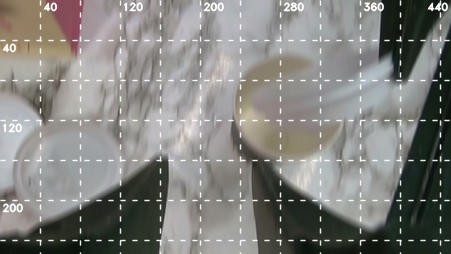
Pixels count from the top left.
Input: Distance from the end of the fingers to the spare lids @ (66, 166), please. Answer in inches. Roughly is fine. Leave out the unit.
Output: 9
